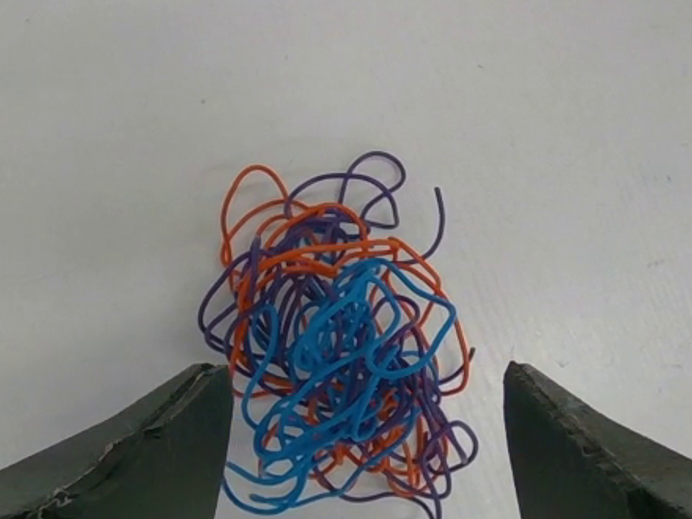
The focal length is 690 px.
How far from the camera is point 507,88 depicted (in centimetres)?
29.8

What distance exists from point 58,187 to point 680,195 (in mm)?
259

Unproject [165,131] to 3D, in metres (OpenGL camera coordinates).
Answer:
(-0.074, 0.052, -0.286)

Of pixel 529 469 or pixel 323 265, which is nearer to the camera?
pixel 529 469

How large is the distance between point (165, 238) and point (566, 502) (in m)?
0.211

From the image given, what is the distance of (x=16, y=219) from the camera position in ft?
0.904

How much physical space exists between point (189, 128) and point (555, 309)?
0.168 metres

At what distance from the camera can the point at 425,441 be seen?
0.852ft

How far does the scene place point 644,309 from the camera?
0.280 metres

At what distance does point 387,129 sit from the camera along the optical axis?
29.1cm

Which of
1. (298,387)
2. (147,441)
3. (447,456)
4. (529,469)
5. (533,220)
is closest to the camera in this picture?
(147,441)

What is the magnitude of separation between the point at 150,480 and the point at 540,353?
0.675 feet

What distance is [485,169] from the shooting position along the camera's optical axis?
289 mm

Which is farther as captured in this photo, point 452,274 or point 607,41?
point 607,41

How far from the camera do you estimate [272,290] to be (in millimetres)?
253

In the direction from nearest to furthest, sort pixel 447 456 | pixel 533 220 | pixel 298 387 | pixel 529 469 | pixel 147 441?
pixel 147 441, pixel 529 469, pixel 298 387, pixel 447 456, pixel 533 220

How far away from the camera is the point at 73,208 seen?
0.911 ft

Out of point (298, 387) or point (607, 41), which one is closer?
point (298, 387)

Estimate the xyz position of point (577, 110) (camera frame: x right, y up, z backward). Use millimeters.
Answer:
(100, 64, -297)

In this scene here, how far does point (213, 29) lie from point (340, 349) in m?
0.153

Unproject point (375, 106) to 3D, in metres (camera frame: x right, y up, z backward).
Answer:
(0.012, 0.064, -0.293)

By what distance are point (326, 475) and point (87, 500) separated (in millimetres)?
188

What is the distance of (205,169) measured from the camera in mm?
284
